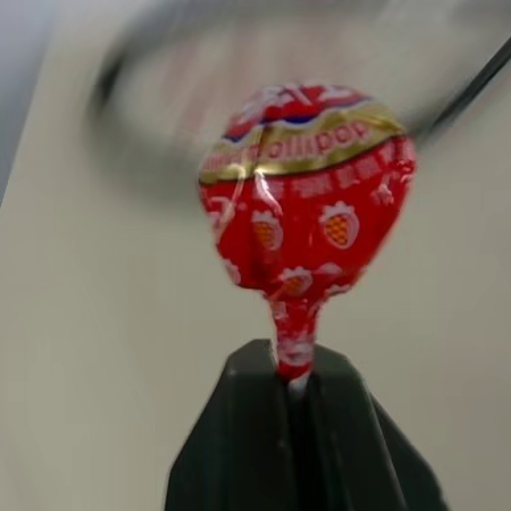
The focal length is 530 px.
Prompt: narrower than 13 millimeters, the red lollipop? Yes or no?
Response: No.

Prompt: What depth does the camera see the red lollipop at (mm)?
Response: 72 millimeters.

